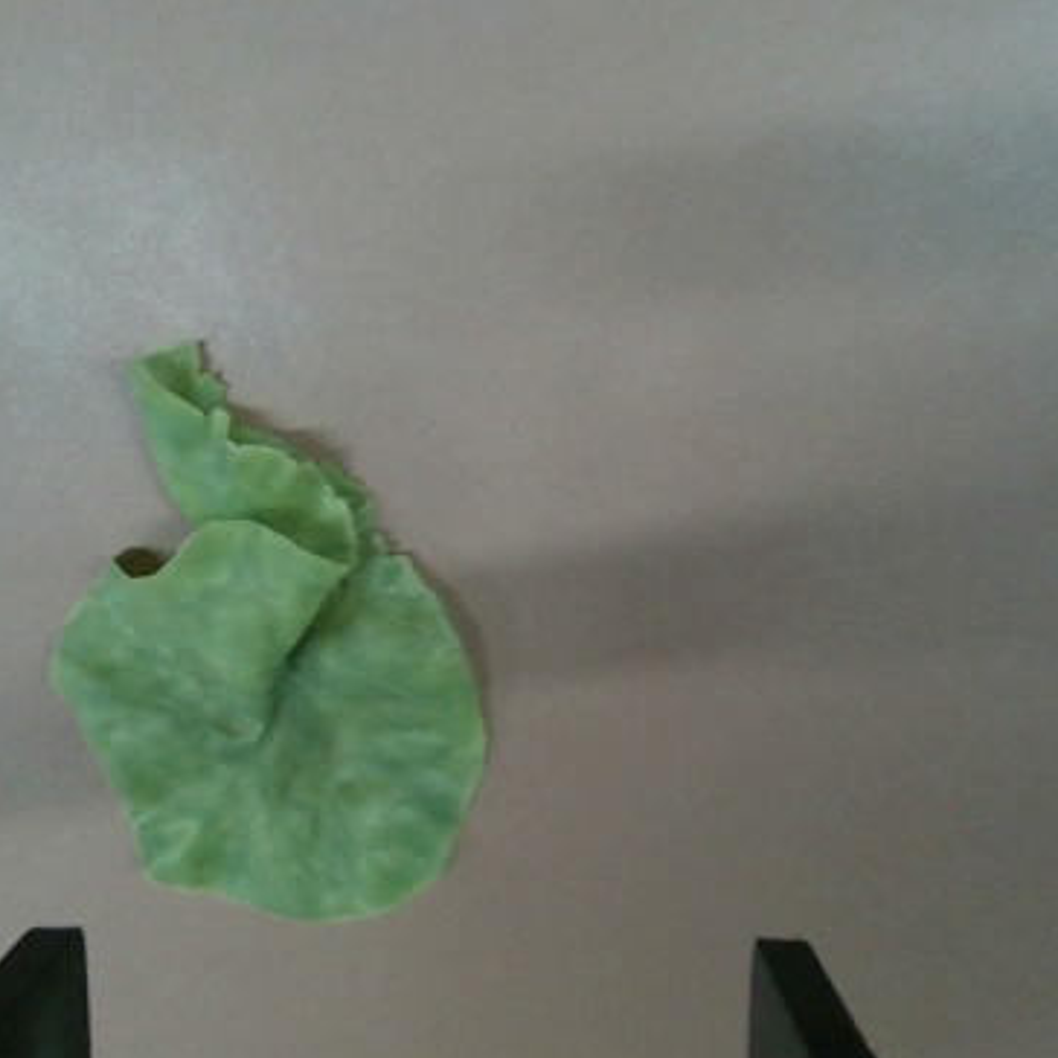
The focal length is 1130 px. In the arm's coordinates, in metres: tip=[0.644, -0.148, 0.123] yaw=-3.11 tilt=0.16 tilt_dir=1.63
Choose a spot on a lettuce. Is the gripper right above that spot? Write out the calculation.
Lettuce: pixel (274, 707)
Where the gripper would land: (446, 701)
Gap right in the picture ~ -0.042 m
Gap up in the picture ~ 0.000 m
Picture right, in the arm's axes = (cos(yaw), sin(yaw)) = (cos(-3.11), sin(-3.11)) = (-1.000, -0.032)
Picture up, in the arm's axes = (-sin(yaw), cos(yaw)) = (0.032, -1.000)
Move = gap right * picture right + gap up * picture up = -0.042 * (-1.000, -0.032) + 0.000 * (0.032, -1.000) = (0.042, 0.001) m
New position = tip + move = (0.644, -0.148) + (0.042, 0.001) = (0.686, -0.147) m
Length of the move = sqrt(0.042**2 + 0.001**2) = 0.042 m
Lined up (within 0.02 m)? 0.042 >= 0.02, so no
